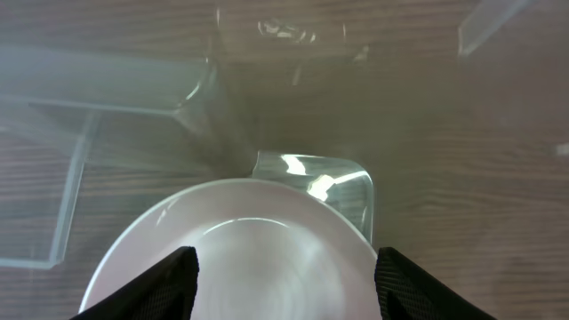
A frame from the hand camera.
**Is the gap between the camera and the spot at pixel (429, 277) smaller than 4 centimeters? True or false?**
False.

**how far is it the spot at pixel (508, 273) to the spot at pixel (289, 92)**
16.9 centimeters.

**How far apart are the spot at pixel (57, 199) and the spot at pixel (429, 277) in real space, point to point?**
19.6 centimeters.

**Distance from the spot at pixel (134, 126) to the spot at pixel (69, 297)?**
10.3 centimeters.

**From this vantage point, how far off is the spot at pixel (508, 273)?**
16.7 centimeters.

